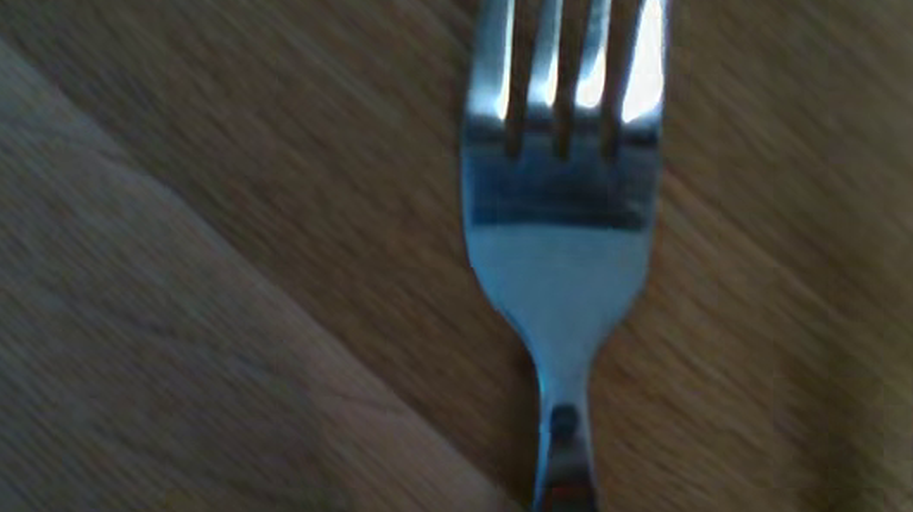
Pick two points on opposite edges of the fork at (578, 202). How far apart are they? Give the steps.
Real span ≈ 2.7 cm
Opposite edges: (464, 194), (653, 208)
Span in the image = √((653 - 464)² + (208 - 194)²) = 190 px
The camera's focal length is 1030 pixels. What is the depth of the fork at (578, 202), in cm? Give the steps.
Distance = focal length · real span / span in the image = 1030 · 2.7 / 190 = 14.6 cm
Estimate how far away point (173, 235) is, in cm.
15.1
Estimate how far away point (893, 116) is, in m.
0.15
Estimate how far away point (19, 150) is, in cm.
15.1
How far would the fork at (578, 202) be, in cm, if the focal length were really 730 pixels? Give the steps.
Distance = focal length · real span / span in the image = 730 · 2.7 / 190 = 10.4 cm
